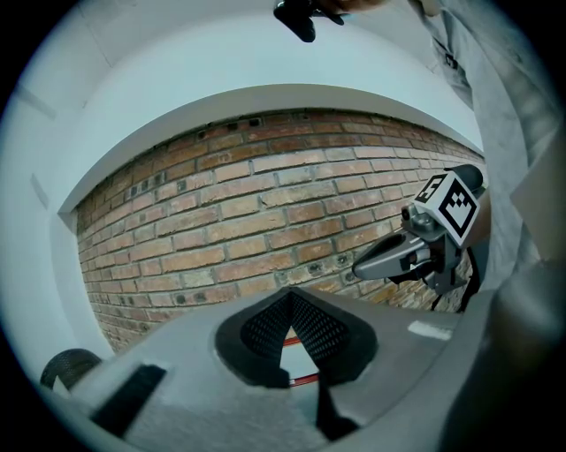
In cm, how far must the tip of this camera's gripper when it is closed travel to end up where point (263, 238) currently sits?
27.2

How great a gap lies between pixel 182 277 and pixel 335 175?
590mm

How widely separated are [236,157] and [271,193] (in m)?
0.167

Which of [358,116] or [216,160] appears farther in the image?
[358,116]

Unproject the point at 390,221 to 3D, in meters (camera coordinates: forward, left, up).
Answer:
(0.418, -0.387, 0.011)

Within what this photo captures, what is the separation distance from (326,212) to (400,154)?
1.581ft

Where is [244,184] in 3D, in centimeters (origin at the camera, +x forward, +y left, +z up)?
(37.9, 12.1, 11.9)

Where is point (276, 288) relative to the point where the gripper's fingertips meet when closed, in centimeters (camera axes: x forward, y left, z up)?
(25.4, 3.4, -13.4)

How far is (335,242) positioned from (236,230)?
11.67 inches

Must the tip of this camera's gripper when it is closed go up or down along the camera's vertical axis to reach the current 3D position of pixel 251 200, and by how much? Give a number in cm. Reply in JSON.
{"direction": "up", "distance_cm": 12.1}

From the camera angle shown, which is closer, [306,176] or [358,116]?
[306,176]

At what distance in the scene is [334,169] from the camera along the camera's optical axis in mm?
410

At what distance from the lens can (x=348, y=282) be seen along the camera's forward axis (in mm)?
386

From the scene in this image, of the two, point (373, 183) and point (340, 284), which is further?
point (373, 183)

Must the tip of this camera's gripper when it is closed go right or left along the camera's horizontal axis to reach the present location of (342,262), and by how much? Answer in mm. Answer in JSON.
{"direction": "right", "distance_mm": 171}

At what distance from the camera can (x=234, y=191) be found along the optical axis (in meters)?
0.374

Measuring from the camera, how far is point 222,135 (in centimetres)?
38.1

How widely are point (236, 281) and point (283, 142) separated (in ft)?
1.509

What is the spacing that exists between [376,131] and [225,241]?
73.4 centimetres

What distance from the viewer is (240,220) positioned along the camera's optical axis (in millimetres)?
370

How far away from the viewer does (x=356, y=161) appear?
421 millimetres

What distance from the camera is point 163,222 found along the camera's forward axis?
34.4 centimetres

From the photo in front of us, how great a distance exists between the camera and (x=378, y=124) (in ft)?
1.478

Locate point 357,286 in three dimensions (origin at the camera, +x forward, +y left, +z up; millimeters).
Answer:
(388, -241, -209)

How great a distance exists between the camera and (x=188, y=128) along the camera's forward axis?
1.041 feet
